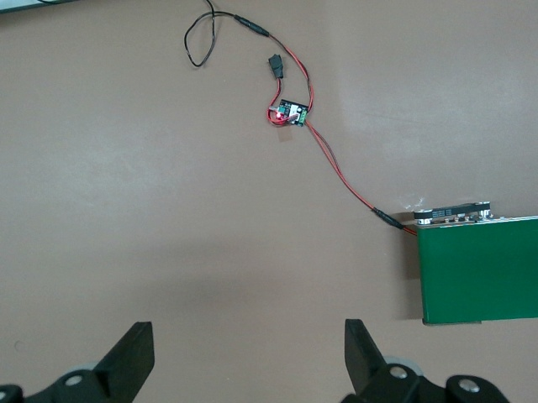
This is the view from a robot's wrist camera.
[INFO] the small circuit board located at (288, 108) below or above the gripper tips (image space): Above
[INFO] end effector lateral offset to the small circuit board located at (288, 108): Right: 0.04 meters
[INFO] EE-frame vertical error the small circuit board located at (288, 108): Up: 0.19 meters
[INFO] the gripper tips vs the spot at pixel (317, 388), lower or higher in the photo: Higher
